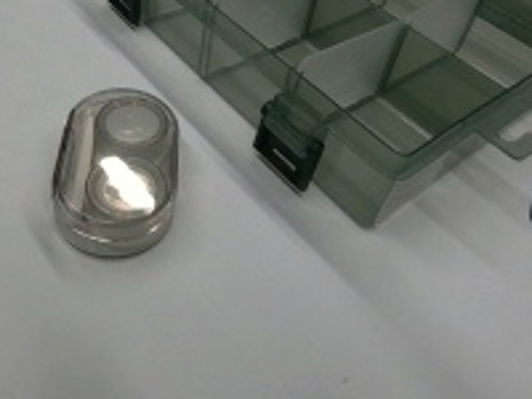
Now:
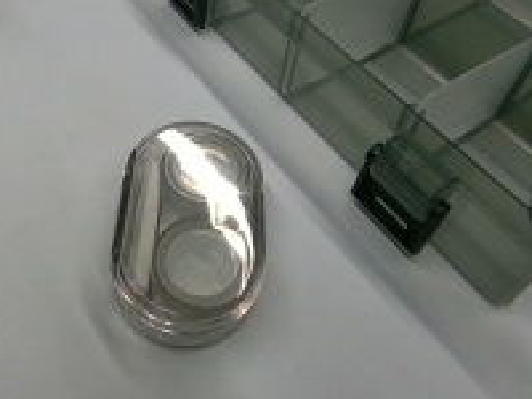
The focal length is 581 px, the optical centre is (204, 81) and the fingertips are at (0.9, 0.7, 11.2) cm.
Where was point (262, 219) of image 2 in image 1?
[176, 160]
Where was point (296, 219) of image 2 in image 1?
[208, 167]
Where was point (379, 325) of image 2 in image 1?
[270, 243]
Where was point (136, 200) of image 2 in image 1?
[74, 146]
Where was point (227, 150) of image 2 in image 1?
[151, 110]
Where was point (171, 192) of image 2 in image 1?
[103, 140]
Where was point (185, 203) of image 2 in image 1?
[114, 147]
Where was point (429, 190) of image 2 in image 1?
[306, 130]
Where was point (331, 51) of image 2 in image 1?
[239, 34]
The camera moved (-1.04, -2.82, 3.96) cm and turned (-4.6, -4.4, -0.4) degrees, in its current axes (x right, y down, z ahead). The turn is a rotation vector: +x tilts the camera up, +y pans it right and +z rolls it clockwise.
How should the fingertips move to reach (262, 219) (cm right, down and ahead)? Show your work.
Same point in image 1: (176, 160)
Lens distortion: small
Without the rotation = (176, 160) rotated by (4.6, 4.4, 0.4) degrees = (220, 113)
Parallax in y = 113 - 219 = -106 px
Pixels from centre = 113 - 81 = 32 px
Depth = (focal length * move down - pixels from centre * move ahead) / parallax = (581 * (-2.82) - 32 * 3.96) / (-106) = (-1638.42 - 126.72) / (-106) = -1765.14 / (-106) = 16.7 cm
Right of the camera = (x - centre x) * depth / focal length = (262 - 204) * 16.7 / 581 = 1.7 cm
Down from the camera = (y - centre y) * depth / focal length = (219 - 81) * 16.7 / 581 = 4.0 cm
From the fingertips = (right, down, depth) - fingertips = (1.7, 4.0, 16.7) - (0.9, 0.7, 11.2) = (0.8, 3.3, 5.5) cm
Between the fingers? no
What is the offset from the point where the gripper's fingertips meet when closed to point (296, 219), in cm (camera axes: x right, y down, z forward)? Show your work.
Same point in image 1: (208, 167)
Lens distortion: small
Without the rotation = (208, 167) rotated by (4.6, 4.4, 0.4) degrees = (252, 120)
Parallax in y = 120 - 219 = -99 px
Pixels from centre = 120 - 81 = 39 px
Depth = (focal length * move down - pixels from centre * move ahead) / parallax = (581 * (-2.82) - 39 * 3.96) / (-99) = (-1638.42 - 154.44) / (-99) = -1792.86 / (-99) = 18.1 cm
Right of the camera = (x - centre x) * depth / focal length = (296 - 204) * 18.1 / 581 = 2.9 cm
Down from the camera = (y - centre y) * depth / focal length = (219 - 81) * 18.1 / 581 = 4.3 cm
From the fingertips = (right, down, depth) - fingertips = (2.9, 4.3, 18.1) - (0.9, 0.7, 11.2) = (2.0, 3.6, 6.9) cm
Between the fingers? no
